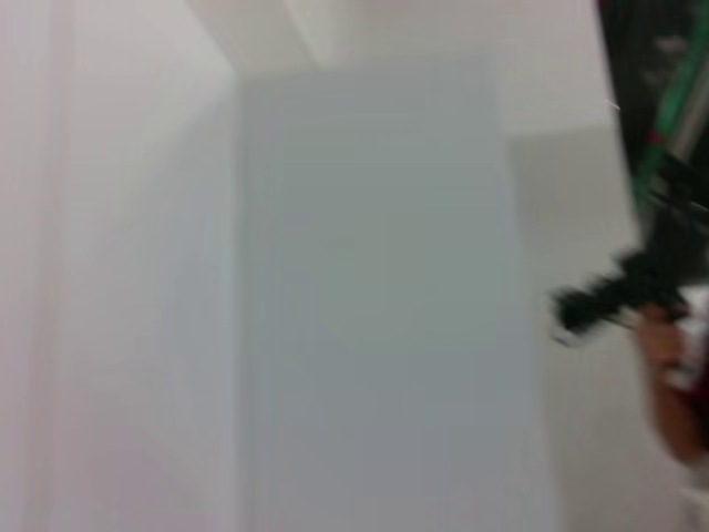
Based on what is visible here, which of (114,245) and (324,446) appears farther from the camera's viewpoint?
(324,446)

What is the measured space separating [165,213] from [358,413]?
0.35 metres

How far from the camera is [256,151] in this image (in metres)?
0.96

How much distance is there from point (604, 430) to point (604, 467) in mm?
73

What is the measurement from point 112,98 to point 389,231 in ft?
1.33

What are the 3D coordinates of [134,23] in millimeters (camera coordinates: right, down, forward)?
(-211, -244, 678)

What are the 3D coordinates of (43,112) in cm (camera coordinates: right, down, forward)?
(-23.9, -12.3, 53.6)

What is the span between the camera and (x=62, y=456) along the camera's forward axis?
0.51 m

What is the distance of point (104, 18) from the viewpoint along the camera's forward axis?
0.63 metres

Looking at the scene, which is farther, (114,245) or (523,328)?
(523,328)

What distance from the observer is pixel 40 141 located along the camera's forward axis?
530 millimetres

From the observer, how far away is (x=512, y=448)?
0.81m

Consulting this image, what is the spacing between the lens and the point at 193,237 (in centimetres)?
74.2

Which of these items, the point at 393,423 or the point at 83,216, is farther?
the point at 393,423

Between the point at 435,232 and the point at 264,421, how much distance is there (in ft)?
1.09

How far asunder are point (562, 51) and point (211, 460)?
1.40m

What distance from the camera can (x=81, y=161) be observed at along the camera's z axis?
1.885 feet

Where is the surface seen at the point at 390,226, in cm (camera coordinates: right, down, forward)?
(5.8, -5.7, 90.7)

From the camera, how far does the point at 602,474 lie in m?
1.38

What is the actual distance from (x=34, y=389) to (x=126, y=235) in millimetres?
178

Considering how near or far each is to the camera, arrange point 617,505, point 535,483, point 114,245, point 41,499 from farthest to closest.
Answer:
point 617,505 > point 535,483 > point 114,245 > point 41,499

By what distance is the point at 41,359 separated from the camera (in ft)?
1.66

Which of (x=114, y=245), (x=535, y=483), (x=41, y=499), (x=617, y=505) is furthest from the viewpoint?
(x=617, y=505)
